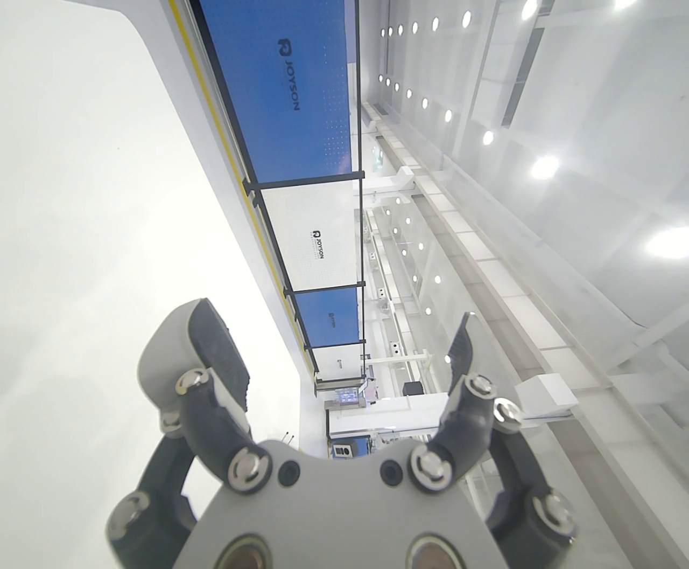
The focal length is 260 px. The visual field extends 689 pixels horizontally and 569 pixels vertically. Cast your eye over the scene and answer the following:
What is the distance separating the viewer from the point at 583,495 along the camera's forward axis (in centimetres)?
252.1

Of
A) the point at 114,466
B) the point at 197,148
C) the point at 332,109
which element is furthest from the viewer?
the point at 332,109

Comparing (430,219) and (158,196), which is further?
(430,219)

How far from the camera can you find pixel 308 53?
1.64 meters

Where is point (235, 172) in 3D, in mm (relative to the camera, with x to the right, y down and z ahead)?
(-884, -1090, 2046)

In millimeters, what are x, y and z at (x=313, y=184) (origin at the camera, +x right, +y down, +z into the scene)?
(-233, -1019, 2106)

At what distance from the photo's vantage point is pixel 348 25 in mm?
1589

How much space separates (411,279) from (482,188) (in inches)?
104.87

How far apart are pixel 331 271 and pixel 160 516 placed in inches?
107.59

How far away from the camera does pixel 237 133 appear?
195.1 centimetres

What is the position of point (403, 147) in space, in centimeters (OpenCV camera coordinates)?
(170.9, -411.0, 645.4)

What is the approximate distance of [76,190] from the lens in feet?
0.64

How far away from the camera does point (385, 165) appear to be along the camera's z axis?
6725 mm

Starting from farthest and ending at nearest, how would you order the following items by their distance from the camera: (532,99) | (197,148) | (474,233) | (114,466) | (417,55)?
1. (417,55)
2. (474,233)
3. (532,99)
4. (197,148)
5. (114,466)

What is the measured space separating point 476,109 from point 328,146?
361.5 cm

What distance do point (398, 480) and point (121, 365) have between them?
27.7 cm

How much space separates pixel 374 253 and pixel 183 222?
6398 millimetres

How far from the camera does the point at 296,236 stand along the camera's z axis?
7.966 ft

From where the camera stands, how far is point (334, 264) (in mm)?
2697

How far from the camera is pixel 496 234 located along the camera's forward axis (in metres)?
4.08

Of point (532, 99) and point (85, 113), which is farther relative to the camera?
point (532, 99)

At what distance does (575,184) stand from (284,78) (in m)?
3.29

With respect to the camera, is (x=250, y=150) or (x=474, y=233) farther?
(x=474, y=233)
